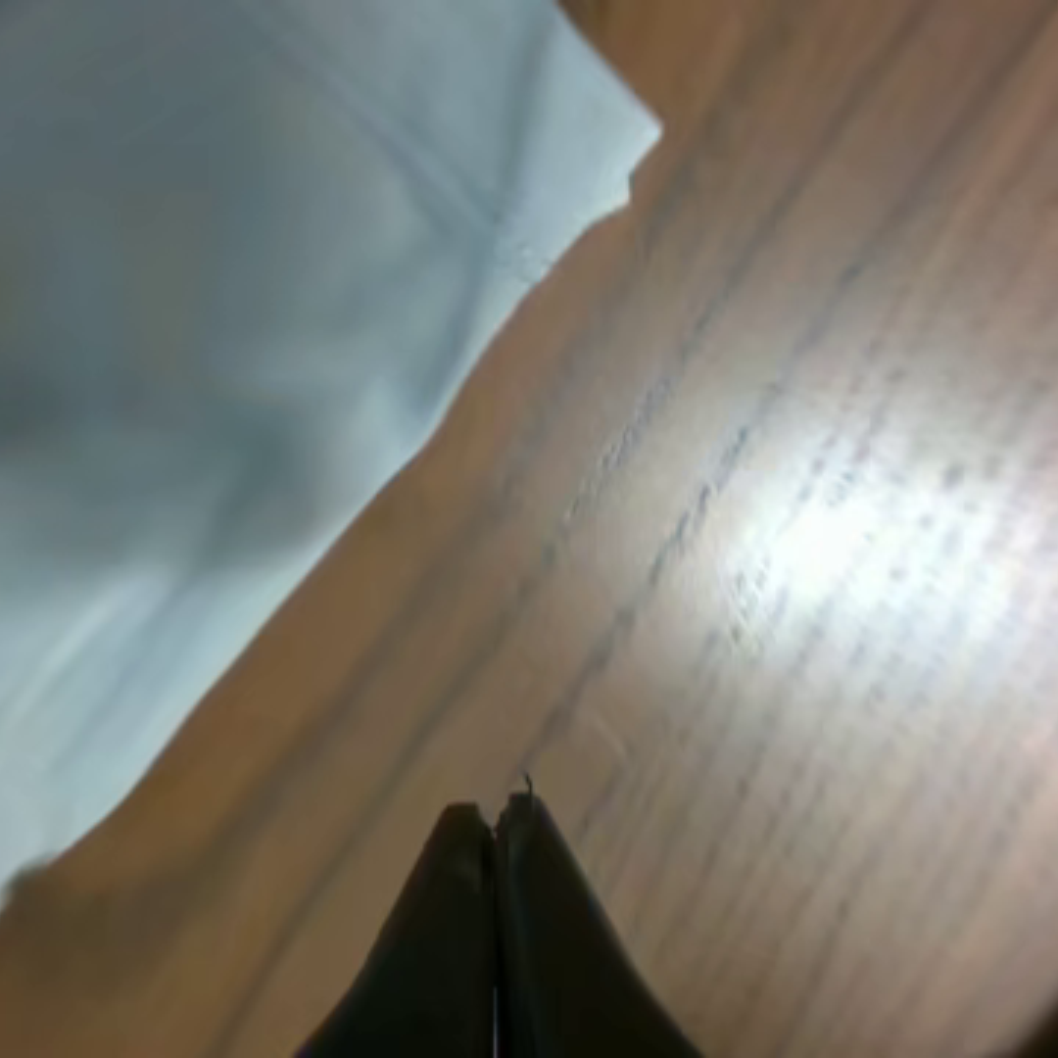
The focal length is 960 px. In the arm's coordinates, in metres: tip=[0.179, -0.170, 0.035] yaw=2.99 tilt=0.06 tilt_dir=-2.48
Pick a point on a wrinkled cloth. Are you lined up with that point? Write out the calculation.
Wrinkled cloth: at (39, 277)
Spot straight below the gripper: (471, 620)
Gap right in the picture: about -0.056 m
Gap up in the picture: about 0.051 m
Picture right, in the arm's axes = (cos(yaw), sin(yaw)) = (cos(2.99), sin(2.99)) = (-0.989, 0.151)
Picture up, in the arm's axes = (-sin(yaw), cos(yaw)) = (-0.151, -0.989)
Move = gap right * picture right + gap up * picture up = -0.056 * (-0.989, 0.151) + 0.051 * (-0.151, -0.989) = (0.048, -0.059) m
Goal = tip + move = (0.179, -0.170) + (0.048, -0.059) = (0.227, -0.229) m
Distance to move = sqrt(0.048^2 + (-0.059)^2) = 0.076 m
Lined up (within 0.02 m)? 0.076 >= 0.02, so no
